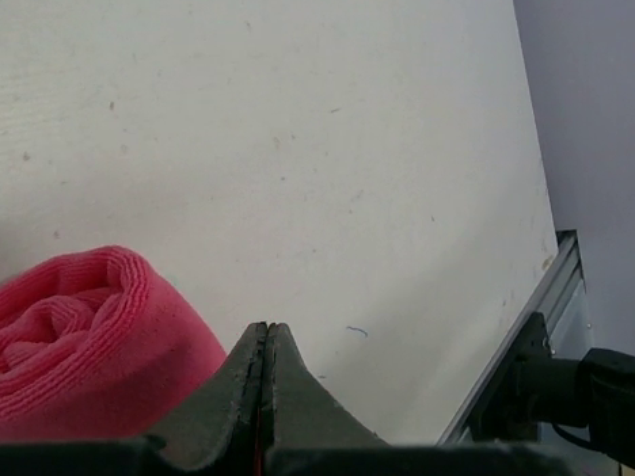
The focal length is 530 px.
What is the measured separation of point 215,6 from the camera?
0.27 meters

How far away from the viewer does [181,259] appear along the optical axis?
9.66 inches

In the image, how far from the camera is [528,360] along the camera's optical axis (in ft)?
1.74

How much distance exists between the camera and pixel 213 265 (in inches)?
10.23

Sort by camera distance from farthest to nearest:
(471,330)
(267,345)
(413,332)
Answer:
(471,330), (413,332), (267,345)

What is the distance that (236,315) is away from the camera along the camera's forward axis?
0.884ft

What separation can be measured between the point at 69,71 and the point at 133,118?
3.2 cm

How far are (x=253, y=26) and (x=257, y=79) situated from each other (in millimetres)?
29

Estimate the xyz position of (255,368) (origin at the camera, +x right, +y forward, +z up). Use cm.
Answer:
(-1.3, 10.6, -2.6)

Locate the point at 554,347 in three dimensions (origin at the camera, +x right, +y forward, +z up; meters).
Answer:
(0.282, 0.637, -0.131)

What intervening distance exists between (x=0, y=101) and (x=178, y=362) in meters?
0.12

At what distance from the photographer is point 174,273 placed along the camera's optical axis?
9.51 inches

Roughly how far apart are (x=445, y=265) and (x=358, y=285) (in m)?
0.13

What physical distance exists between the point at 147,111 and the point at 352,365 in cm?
20.3

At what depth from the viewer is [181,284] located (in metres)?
0.24

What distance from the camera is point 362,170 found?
1.195ft

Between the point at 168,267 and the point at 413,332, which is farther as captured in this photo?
the point at 413,332

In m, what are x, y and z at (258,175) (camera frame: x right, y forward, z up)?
(-0.032, 0.287, 0.034)

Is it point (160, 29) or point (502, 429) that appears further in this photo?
point (502, 429)

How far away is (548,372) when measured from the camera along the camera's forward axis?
19.75 inches

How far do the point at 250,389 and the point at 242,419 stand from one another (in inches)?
0.55

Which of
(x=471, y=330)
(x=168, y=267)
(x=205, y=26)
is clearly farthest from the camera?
(x=471, y=330)
